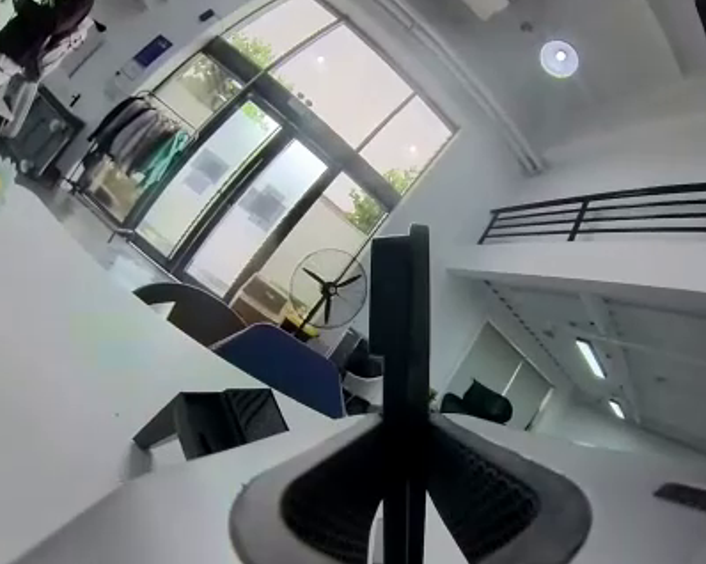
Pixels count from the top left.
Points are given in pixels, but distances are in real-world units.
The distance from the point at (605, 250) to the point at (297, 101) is 13.1 ft.
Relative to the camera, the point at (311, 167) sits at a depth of 11.4 ft.
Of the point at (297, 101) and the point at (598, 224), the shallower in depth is the point at (598, 224).
